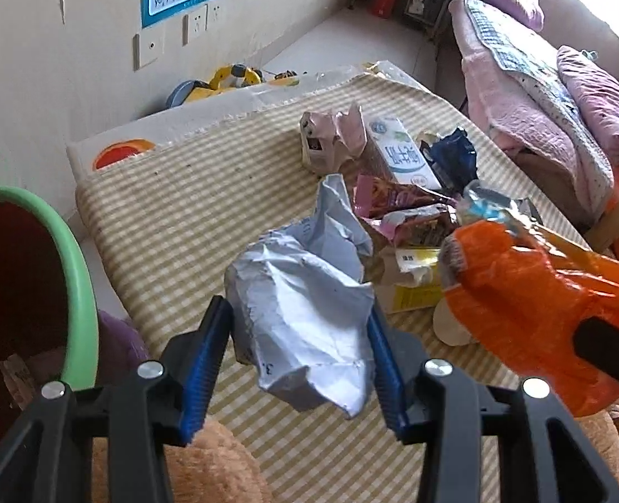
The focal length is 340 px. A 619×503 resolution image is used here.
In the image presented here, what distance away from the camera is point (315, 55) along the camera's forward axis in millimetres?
1412

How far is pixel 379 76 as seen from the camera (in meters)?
0.47

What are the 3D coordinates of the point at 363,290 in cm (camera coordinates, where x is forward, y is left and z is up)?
(10.8, -1.7, -1.3)

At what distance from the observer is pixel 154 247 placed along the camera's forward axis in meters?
0.26

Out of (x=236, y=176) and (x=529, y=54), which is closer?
(x=236, y=176)

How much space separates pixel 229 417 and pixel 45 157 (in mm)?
580

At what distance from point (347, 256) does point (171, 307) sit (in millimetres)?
164

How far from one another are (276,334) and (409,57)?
204.1 centimetres

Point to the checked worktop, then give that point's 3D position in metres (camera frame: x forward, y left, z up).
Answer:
[198, 203], at (0.290, 0.098, 0.042)

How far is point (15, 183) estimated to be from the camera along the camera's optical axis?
0.42 metres

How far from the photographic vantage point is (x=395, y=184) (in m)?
0.29

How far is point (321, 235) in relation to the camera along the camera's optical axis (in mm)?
129

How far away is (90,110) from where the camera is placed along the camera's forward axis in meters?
0.54

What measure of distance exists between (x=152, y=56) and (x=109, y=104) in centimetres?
15.7

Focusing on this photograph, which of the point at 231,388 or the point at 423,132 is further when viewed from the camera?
the point at 423,132

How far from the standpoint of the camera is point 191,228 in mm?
275

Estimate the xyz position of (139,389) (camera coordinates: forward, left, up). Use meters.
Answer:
(0.071, 0.040, -0.034)

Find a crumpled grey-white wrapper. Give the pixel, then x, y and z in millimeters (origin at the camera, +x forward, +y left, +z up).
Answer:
(304, 314), at (99, 1, -18)

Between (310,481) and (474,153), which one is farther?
(474,153)
